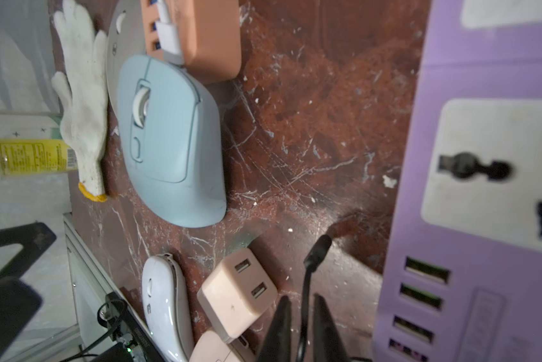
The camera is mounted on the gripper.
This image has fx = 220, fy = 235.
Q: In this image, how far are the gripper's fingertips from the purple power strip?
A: 7.0 centimetres
